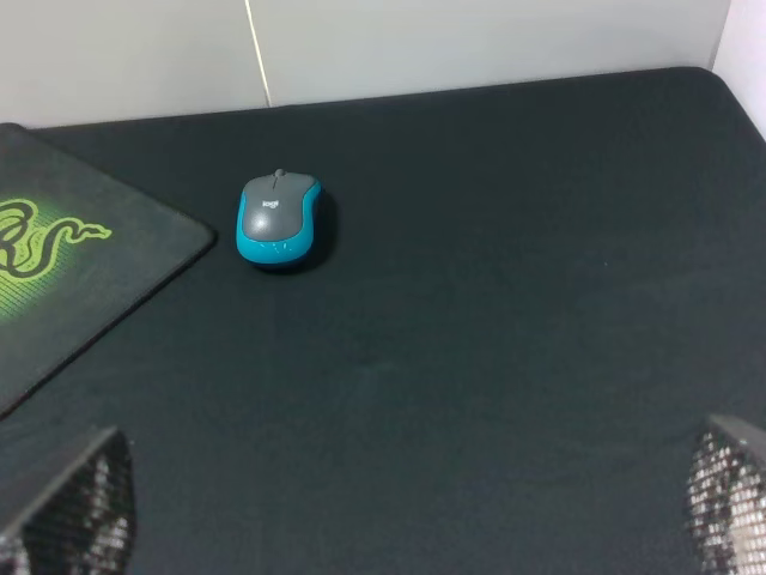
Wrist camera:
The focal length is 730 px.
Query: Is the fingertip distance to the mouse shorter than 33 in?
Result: Yes.
